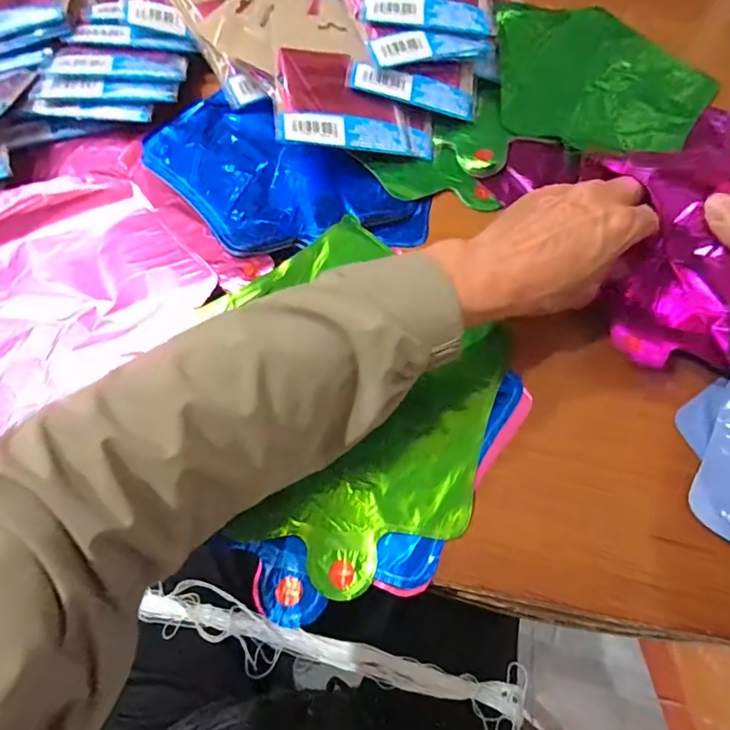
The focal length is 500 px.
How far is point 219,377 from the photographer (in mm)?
227

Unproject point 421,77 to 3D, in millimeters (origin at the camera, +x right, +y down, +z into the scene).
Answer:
(51, -260, 453)

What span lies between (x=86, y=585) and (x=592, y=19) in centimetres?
62.0

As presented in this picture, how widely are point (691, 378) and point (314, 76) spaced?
1.294 ft

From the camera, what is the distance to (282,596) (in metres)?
0.298

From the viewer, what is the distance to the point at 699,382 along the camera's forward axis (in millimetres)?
362

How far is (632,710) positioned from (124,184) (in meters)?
1.190

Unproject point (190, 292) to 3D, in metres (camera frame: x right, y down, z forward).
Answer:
(-0.132, -0.055, 0.378)

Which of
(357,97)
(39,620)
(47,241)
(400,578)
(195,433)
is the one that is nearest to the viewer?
(39,620)

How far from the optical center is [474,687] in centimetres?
50.4

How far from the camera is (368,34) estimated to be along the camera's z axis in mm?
444

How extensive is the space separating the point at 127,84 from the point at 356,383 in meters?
0.393

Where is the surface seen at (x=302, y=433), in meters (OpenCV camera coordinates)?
(-0.032, 0.035, 0.259)

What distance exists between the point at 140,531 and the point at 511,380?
25.9 centimetres

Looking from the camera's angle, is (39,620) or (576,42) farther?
(576,42)

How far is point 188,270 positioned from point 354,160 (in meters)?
0.181

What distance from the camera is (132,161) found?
44.7 cm

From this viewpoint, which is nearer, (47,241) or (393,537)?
(393,537)

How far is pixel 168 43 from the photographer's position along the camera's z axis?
49.0 centimetres

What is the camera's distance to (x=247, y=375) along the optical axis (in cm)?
23.3

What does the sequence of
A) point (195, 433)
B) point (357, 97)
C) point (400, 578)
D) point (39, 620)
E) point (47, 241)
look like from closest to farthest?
point (39, 620) < point (195, 433) < point (400, 578) < point (47, 241) < point (357, 97)

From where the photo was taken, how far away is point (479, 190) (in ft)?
1.456
